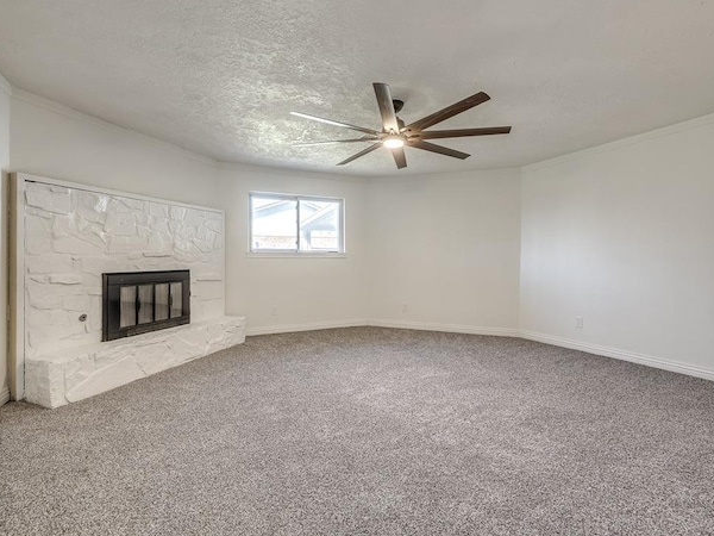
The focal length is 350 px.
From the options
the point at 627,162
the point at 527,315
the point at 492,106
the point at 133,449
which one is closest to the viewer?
the point at 133,449

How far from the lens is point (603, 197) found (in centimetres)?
408

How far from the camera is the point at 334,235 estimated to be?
5.66 meters

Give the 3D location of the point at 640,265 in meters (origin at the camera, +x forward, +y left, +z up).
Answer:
(3.76, -3.00, 0.03)

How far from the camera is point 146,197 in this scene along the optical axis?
12.0ft

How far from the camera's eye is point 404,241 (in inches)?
221

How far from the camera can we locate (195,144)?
401 centimetres

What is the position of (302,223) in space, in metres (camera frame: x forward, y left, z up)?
(5.40, 0.83, 0.68)

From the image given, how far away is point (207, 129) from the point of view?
11.5ft

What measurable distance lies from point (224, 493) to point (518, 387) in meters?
2.45

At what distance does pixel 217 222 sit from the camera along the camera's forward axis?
460cm

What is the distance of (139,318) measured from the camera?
354 centimetres

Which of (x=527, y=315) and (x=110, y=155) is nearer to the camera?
(x=110, y=155)

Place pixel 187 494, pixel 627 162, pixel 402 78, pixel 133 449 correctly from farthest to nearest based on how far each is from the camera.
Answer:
1. pixel 627 162
2. pixel 402 78
3. pixel 133 449
4. pixel 187 494

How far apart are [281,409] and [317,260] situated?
306 centimetres

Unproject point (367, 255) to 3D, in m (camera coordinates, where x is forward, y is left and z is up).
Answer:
(5.78, -0.16, 0.21)

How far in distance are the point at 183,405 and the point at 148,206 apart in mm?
2166

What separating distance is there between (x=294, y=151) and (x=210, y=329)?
2.31 metres

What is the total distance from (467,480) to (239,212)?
14.0ft

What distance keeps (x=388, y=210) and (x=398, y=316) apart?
1.70m

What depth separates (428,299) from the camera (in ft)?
18.1

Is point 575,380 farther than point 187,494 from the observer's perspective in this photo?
Yes

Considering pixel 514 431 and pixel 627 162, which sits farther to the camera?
pixel 627 162
